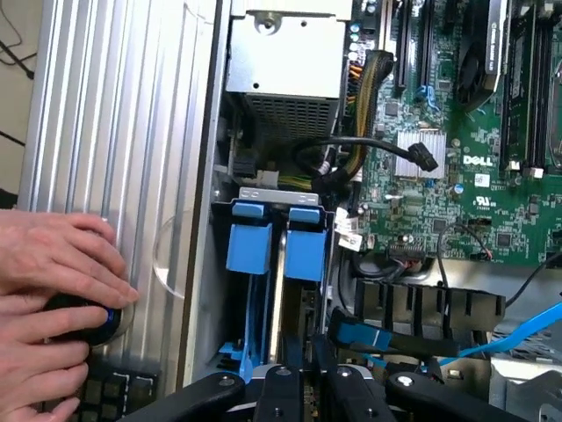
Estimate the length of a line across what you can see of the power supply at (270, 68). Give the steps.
Physical size ≈ 6.3 cm
Opposite edges: (228, 65), (341, 74)
Apparent size = √((341 - 228)² + (74 - 65)²) = 113 px
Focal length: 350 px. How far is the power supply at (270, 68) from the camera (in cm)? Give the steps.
Distance = focal length × physical size / apparent size = 350 × 6.3 / 113 = 19.5 cm
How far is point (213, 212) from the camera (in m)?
0.19
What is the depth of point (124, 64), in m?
0.38
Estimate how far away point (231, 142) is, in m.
0.21
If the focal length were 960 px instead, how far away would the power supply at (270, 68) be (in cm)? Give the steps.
Distance = focal length × physical size / apparent size = 960 × 6.3 / 113 = 53.5 cm
